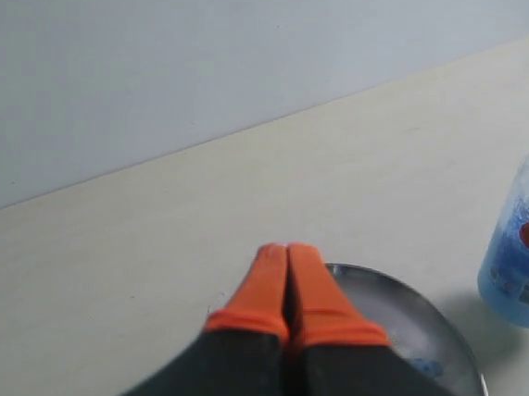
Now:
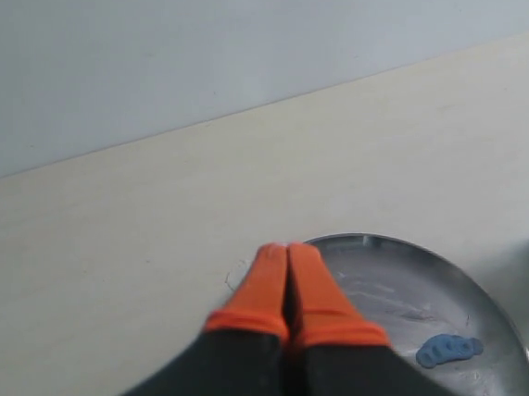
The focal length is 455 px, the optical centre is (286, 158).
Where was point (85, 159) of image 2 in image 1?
[65, 192]
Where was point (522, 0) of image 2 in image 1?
[481, 21]
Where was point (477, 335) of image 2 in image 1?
[437, 358]
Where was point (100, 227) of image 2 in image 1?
[83, 263]
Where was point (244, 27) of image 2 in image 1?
[217, 61]
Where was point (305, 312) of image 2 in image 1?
on the gripper
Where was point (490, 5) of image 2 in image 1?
[452, 27]
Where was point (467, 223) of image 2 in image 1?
[429, 248]
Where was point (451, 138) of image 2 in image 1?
[416, 162]
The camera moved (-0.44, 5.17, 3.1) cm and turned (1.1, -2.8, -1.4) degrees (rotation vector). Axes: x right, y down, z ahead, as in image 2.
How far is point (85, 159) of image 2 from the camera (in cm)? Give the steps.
Same point in image 1: (65, 192)
Lens distortion: small
With the camera's turn undone = (65, 192) rotated by (-1.1, 2.8, 1.4) degrees = (91, 195)
Shift in y = 195 - 159 = 36 px
Pixels from centre = 195 - 158 = 37 px
Depth = (focal length * move down - pixels from centre * move ahead) / shift = (455 * 5.17 - 37 * 3.1) / 36 = (2352.35 - 114.7) / 36 = 2237.65 / 36 = 62.2 cm
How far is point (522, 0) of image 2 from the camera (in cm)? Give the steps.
Same point in image 1: (481, 21)
Lens distortion: small
With the camera's turn undone = (481, 21) rotated by (-1.1, 2.8, 1.4) degrees = (510, 33)
Shift in y = 33 - 0 = 33 px
Pixels from centre = 33 - 158 = -125 px
Depth = (focal length * move down - pixels from centre * move ahead) / shift = (455 * 5.17 - (-125) * 3.1) / 33 = (2352.35 - (-387.5)) / 33 = 2739.85 / 33 = 83.0 cm
